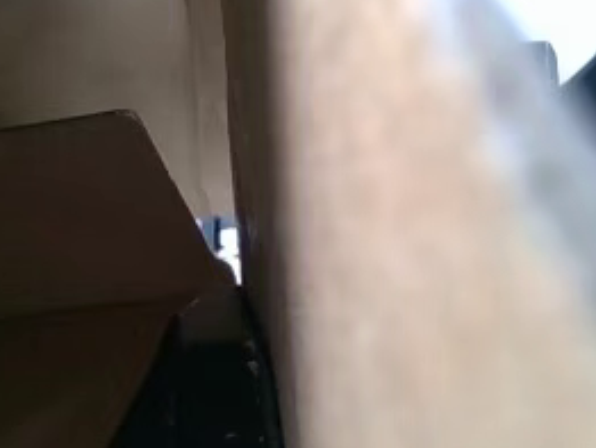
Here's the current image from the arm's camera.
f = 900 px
The surface at [126, 123] or the surface at [424, 110]: which one is nearer the camera? surface at [424, 110]
For this image, determine the depth of the surface at [478, 394]. Use centimetres. Number only. 4.2
Please compute the straight-line distance between the surface at [574, 337] and the surface at [435, 346]. Use centimetres. Number only. 0.9
So how far away from us is the surface at [574, 337] in this picture? Use centimetres. Number only. 3.8
